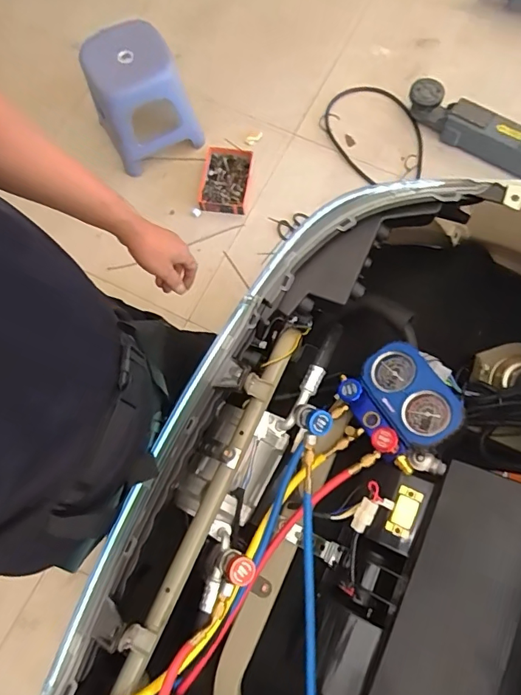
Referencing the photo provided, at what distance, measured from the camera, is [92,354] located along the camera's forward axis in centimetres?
38.5

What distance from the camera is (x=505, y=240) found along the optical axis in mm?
869

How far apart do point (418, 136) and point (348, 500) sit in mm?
1479

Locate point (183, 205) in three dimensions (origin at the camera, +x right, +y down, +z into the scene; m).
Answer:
(-0.265, -0.489, 1.622)

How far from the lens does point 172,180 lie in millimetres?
1645

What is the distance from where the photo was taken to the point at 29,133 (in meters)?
0.457

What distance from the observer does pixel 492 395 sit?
2.188 feet

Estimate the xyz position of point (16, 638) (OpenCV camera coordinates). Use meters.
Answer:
(-0.710, 0.847, 1.361)

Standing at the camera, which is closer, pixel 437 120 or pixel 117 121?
pixel 117 121

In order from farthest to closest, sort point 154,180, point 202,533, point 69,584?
point 154,180 → point 69,584 → point 202,533

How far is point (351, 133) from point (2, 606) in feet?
6.334

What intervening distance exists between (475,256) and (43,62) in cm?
204.0

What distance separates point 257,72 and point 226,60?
0.141 m

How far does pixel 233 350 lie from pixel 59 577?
1.235 metres

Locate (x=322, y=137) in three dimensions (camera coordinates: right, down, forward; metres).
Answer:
(0.222, -0.752, 1.686)

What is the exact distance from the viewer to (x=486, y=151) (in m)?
1.605

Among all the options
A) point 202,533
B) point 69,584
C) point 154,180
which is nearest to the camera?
point 202,533

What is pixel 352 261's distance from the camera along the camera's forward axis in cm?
68.7

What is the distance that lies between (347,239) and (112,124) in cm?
114.8

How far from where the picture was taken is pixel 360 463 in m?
0.641

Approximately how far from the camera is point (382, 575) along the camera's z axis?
62.5cm

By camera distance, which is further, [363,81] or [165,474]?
[363,81]

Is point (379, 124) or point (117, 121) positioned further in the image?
point (379, 124)
